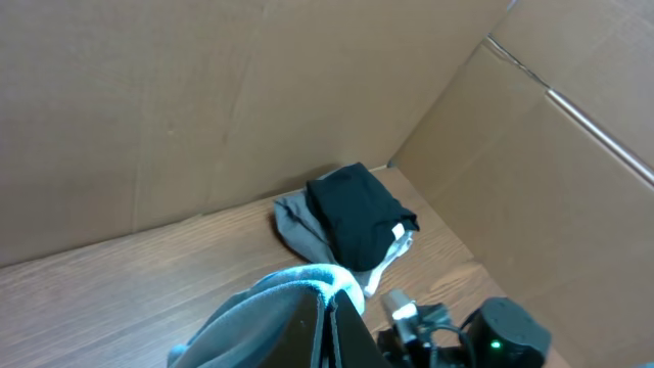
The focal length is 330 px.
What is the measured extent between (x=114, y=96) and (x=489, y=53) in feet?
2.740

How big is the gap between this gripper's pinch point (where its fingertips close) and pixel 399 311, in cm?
27.0

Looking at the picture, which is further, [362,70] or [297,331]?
[362,70]

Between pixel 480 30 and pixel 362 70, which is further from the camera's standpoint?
pixel 480 30

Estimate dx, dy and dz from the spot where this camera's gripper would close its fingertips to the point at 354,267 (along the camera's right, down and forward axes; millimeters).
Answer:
(52, 131, 569)

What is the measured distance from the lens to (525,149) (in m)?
0.823

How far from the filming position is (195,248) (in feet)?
2.111

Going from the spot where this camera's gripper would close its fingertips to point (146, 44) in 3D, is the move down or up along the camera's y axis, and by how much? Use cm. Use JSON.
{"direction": "up", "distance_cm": 19.2}

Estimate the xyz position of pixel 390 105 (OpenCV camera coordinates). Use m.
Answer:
(0.157, -0.199, 0.836)

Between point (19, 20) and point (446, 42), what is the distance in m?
0.736

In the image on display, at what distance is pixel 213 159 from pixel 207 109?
122mm

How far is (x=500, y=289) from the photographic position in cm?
93.9

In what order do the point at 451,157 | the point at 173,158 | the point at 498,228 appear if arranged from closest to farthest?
the point at 173,158 → the point at 498,228 → the point at 451,157

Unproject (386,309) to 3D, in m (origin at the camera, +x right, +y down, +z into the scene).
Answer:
(0.062, 0.132, 0.352)

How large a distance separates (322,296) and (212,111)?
47.8 centimetres

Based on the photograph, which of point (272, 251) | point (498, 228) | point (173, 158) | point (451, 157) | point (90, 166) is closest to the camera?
point (90, 166)

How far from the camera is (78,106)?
1.243ft

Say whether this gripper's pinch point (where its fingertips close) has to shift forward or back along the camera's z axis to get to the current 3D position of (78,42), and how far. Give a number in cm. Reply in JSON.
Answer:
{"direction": "forward", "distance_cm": 23.6}

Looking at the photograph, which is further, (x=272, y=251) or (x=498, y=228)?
(x=498, y=228)

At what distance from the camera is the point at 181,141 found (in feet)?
1.693

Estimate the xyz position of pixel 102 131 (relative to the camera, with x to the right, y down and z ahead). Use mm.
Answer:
(-289, -68, 421)

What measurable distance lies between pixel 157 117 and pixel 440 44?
613mm

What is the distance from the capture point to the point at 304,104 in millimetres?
627

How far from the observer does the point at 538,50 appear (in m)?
0.763

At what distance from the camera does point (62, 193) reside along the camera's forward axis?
0.458 meters

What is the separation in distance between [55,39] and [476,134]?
2.928 feet

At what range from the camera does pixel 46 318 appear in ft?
1.568
